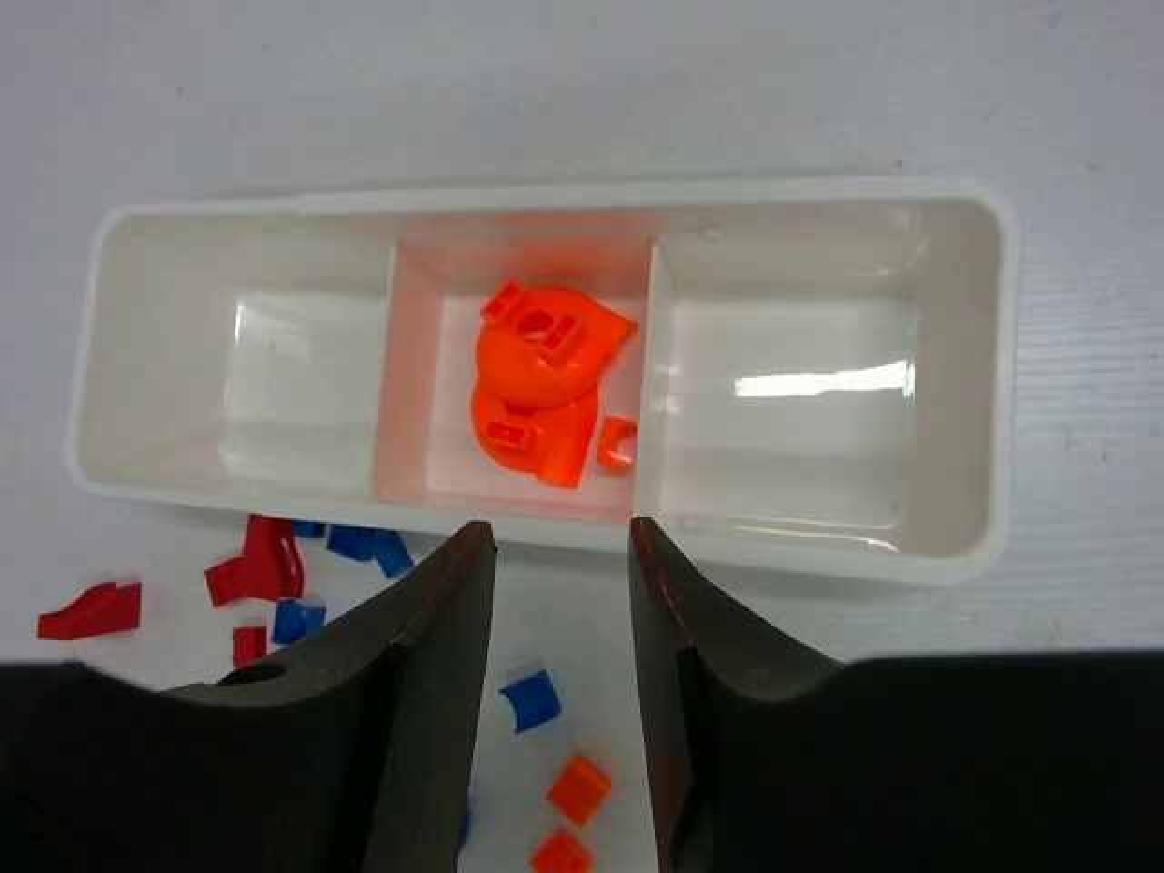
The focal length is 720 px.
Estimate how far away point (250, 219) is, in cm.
23.1
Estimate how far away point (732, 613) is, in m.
0.092
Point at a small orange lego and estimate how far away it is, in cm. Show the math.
Location: (584, 786)
Edge pixels: (562, 813), (597, 766)
Apparent size = sqrt((597 - 562)^2 + (813 - 766)^2) = 59 px
Physical size ≈ 1.9 cm
Depth = focal length * physical size / apparent size = 720 * 1.9 / 59 = 23.2 cm
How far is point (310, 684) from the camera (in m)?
0.068
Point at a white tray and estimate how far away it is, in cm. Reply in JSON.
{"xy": [813, 377], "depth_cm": 23.3}
